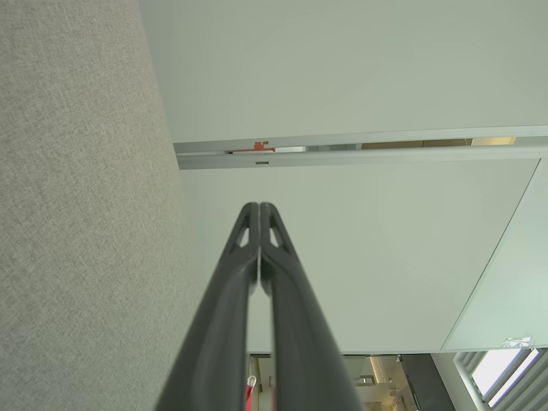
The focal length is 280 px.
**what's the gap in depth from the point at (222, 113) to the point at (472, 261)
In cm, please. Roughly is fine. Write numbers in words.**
Twenty-seven centimetres

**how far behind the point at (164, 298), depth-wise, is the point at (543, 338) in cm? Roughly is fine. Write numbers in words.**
Eighty-seven centimetres

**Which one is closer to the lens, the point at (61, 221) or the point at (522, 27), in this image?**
The point at (61, 221)

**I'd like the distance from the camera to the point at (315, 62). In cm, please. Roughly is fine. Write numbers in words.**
Sixty-three centimetres

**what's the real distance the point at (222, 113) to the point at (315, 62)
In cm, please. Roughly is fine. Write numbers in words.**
Twenty-five centimetres

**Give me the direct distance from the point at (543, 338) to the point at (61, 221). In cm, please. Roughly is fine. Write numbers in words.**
One hundred seventy-three centimetres

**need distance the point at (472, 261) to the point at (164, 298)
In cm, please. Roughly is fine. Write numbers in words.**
One hundred centimetres

